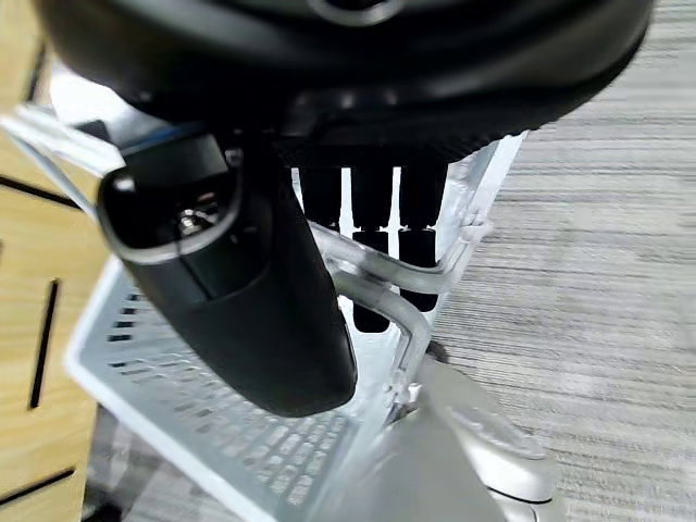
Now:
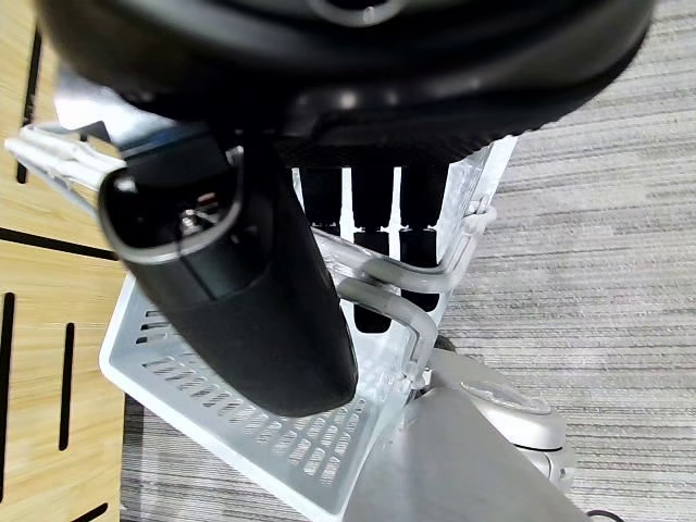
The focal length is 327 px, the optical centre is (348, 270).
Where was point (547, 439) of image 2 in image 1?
[536, 490]
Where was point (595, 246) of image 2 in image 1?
[612, 269]
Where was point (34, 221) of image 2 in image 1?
[23, 168]
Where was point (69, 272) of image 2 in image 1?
[56, 227]
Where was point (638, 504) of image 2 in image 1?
out of view
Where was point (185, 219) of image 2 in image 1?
on the gripper
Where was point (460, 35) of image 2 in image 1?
on the gripper
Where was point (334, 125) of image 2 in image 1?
on the gripper
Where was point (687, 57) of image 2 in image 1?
out of view
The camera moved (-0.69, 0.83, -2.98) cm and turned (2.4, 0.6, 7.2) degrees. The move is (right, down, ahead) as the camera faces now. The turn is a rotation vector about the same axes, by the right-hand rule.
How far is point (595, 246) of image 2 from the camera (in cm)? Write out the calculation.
Match in image 1: (612, 269)
Lens distortion: small
Without the rotation = (612, 269) rotated by (-2.4, -0.6, -7.2) degrees = (605, 250)
Shift in x = 605 - 595 = 10 px
Pixels from centre = 605 - 348 = 257 px
Depth = (focal length · move right - pixels from centre · move ahead) / shift = (327 · (-0.69) - 257 · (-2.98)) / 10 = (-225.63 - (-765.86)) / 10 = 540.23 / 10 = 54.0 cm
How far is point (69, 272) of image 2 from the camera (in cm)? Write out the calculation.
Match in image 1: (56, 227)
Lens distortion: small
Without the rotation = (56, 227) rotated by (-2.4, -0.6, -7.2) degrees = (48, 278)
Shift in x = 48 - 69 = -21 px
Pixels from centre = 48 - 348 = -300 px
Depth = (focal length · move right - pixels from centre · move ahead) / shift = (327 · (-0.69) - (-300) · (-2.98)) / (-21) = (-225.63 - 894) / (-21) = -1119.63 / (-21) = 53.3 cm
